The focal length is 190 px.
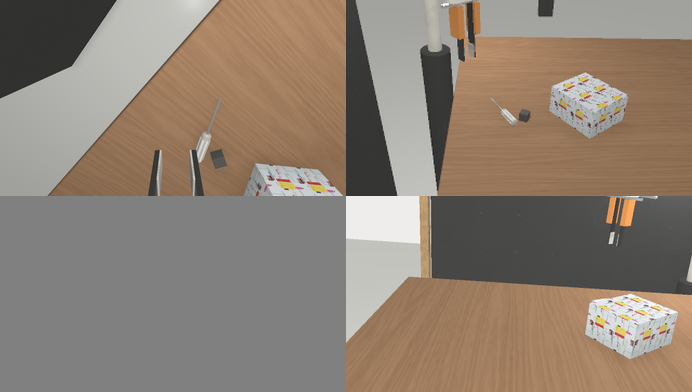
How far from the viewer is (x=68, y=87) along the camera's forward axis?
124.3 centimetres

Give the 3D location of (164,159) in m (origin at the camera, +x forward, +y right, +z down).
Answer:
(0.331, -0.016, 0.110)

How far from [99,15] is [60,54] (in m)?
0.284

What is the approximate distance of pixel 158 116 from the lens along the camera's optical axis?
29.7 centimetres

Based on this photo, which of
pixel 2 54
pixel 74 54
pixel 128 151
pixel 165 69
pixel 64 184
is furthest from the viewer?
pixel 74 54

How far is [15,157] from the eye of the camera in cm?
147.9

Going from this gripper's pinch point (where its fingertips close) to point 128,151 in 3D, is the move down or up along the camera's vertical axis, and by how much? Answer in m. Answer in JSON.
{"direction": "down", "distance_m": 0.043}

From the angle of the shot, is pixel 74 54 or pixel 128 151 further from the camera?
pixel 74 54

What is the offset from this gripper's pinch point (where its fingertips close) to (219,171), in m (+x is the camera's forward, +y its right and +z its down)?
(0.185, 0.082, 0.083)

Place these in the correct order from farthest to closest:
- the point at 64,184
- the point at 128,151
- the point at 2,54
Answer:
1. the point at 2,54
2. the point at 64,184
3. the point at 128,151

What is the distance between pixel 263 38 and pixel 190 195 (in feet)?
1.007

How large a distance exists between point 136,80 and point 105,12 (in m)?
0.428

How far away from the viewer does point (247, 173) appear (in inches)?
13.42

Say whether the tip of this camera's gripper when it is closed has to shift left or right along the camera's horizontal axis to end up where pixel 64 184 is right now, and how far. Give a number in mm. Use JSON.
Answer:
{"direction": "left", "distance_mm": 210}

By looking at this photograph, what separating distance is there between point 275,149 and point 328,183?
3.73 inches

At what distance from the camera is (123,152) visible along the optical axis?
0.325 meters

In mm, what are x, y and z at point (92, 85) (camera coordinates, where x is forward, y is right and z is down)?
(1235, -537, -83)

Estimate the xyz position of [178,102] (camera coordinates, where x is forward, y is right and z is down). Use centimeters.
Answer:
(28.7, 0.8, 0.7)

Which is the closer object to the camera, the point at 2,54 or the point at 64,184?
the point at 64,184

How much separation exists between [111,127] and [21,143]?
157.1 centimetres

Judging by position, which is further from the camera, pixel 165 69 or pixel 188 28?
pixel 188 28

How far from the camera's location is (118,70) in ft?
3.912

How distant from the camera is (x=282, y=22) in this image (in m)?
0.241

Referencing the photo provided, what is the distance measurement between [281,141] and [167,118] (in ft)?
0.639

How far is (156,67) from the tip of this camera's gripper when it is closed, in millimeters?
1061

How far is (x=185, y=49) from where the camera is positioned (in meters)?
0.256

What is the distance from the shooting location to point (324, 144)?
0.313 meters
